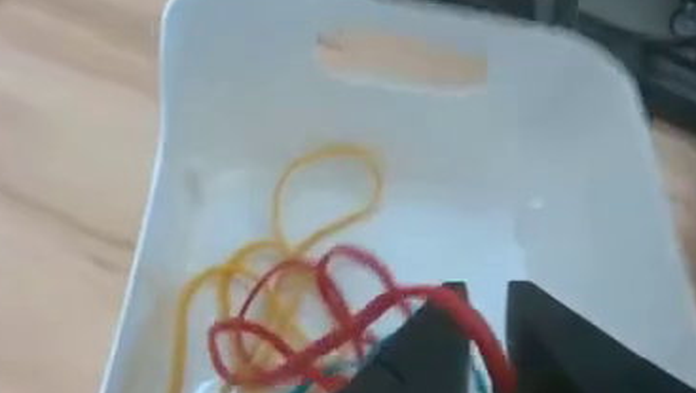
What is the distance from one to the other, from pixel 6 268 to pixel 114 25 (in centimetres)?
11.5

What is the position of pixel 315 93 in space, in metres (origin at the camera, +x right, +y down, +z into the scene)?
(-0.010, -0.034, 0.211)

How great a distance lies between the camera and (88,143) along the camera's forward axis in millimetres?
238

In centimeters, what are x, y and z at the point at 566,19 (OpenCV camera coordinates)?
(10.4, -8.4, 28.5)

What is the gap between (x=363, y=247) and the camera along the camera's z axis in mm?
228

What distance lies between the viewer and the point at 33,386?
0.19m

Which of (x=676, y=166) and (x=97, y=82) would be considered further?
(x=676, y=166)

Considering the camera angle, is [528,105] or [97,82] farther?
[97,82]

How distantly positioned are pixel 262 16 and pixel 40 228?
103mm

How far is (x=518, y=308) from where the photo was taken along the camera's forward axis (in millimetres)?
92

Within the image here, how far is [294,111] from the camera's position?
216mm

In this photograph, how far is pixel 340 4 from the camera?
0.19m

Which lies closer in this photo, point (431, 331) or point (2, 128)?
point (431, 331)

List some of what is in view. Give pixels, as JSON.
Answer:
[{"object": "red band", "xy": [342, 335]}]

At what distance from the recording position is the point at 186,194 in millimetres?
231

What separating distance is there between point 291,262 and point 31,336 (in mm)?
80

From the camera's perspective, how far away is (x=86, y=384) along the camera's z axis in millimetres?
191
